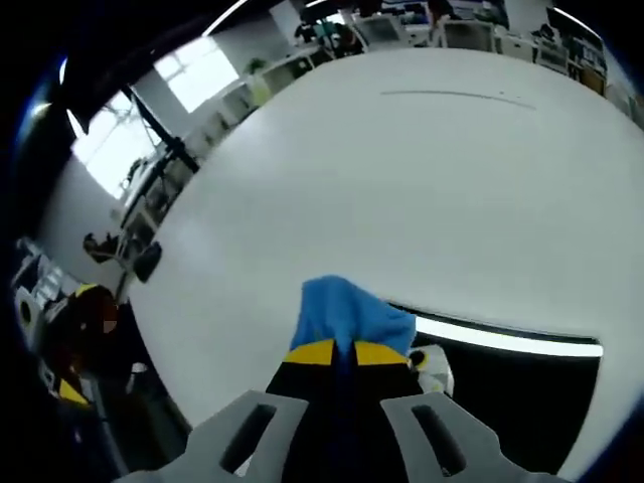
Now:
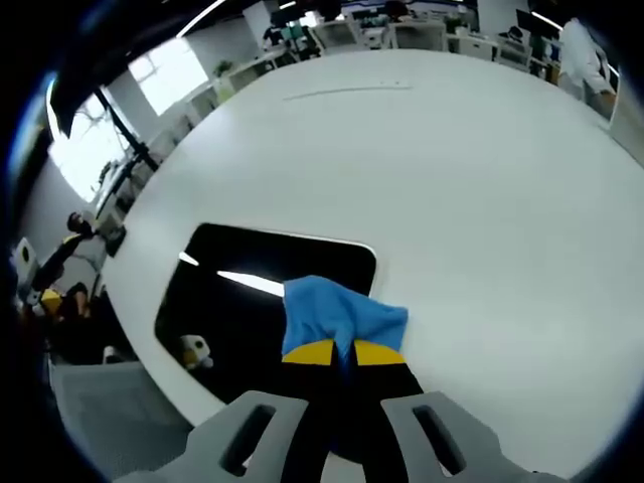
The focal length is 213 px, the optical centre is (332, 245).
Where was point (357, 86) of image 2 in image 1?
[475, 93]
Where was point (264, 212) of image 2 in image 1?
[477, 289]
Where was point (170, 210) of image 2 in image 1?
[243, 240]
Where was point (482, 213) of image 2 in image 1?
out of view
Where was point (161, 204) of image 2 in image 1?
[219, 224]
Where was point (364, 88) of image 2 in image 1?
[486, 98]
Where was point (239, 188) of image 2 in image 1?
[405, 230]
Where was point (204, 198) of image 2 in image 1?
[323, 235]
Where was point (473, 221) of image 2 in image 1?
out of view
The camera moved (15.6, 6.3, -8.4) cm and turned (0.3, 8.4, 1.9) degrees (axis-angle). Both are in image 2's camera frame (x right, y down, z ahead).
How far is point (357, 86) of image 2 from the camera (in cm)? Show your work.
Match in image 1: (475, 93)
Lens distortion: too large to triangulate
Depth ≈ 36.3 cm
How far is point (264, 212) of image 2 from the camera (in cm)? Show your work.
Match in image 1: (477, 289)
Lens distortion: too large to triangulate
Depth ≈ 21.8 cm
